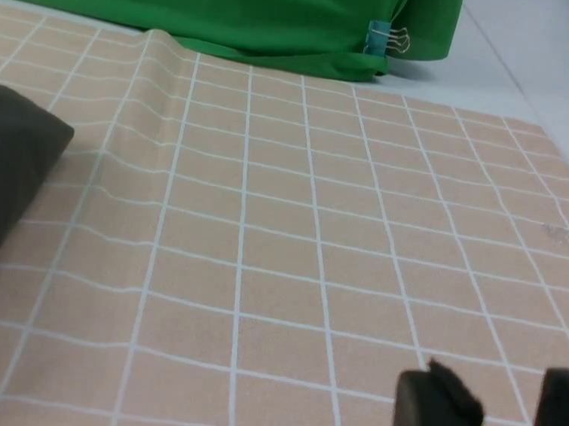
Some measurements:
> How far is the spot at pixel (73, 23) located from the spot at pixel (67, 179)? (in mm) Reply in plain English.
It comes to 270 mm.
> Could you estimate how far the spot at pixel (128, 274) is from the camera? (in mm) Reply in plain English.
The camera is 352 mm from the spot at pixel (128, 274).
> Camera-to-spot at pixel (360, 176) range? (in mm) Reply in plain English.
Close to 510 mm.
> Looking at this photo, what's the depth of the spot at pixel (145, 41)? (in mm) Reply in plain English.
620 mm.
